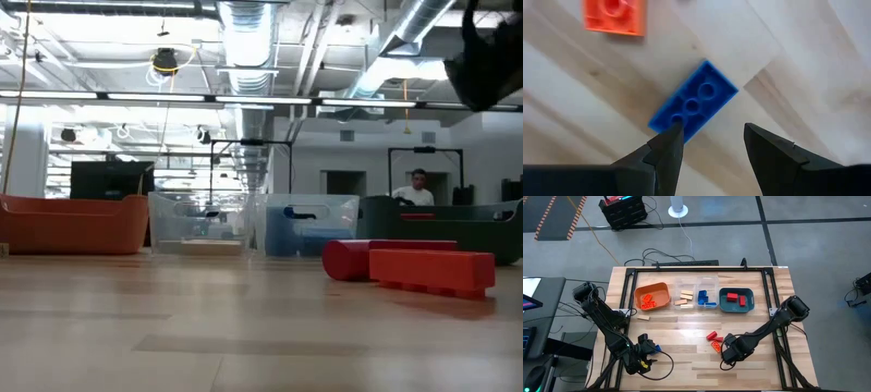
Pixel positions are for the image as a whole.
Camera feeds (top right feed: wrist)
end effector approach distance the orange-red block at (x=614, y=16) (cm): 2.2
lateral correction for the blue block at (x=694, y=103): left
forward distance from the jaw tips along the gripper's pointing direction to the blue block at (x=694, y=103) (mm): 26
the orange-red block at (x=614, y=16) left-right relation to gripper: left
